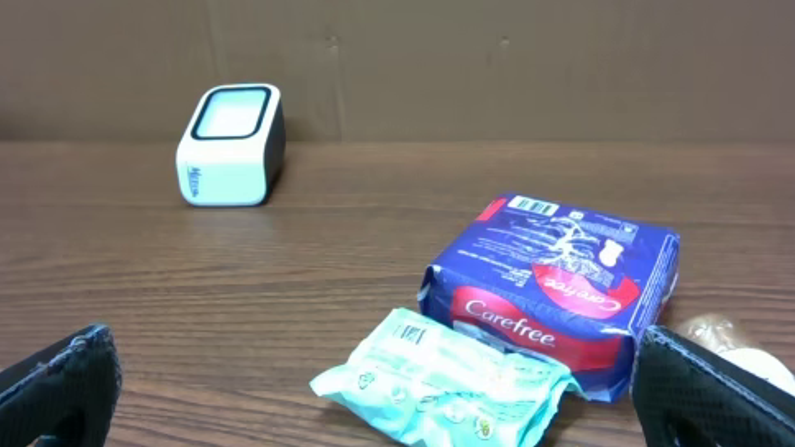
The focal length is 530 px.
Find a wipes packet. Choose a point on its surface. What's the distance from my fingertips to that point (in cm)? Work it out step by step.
Where the fingertips would meet: at (371, 354), depth ≈ 9.5 cm
Wipes packet: at (460, 398), depth ≈ 27.1 cm
Ahead = object depth - fingertip depth = 27.1 - 9.5 = 17.6 cm
Right of the fingertips ≈ 4.5 cm
Down from the fingertips ≈ 8.7 cm
Straight-line distance = √(ahead² + right² + down²) = √(17.6² + 4.5² + 8.7²) = 20.1 cm
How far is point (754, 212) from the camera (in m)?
0.446
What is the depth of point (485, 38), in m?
0.577
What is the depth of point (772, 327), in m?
0.331
